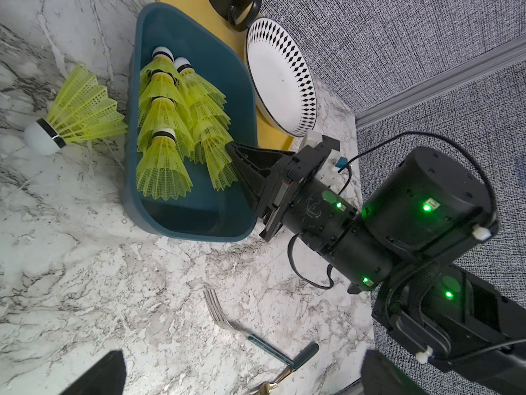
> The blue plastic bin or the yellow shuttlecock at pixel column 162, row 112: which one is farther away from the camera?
the blue plastic bin
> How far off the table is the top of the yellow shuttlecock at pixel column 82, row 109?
5.4 cm
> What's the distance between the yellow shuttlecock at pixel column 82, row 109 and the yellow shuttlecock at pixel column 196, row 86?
13.6 cm
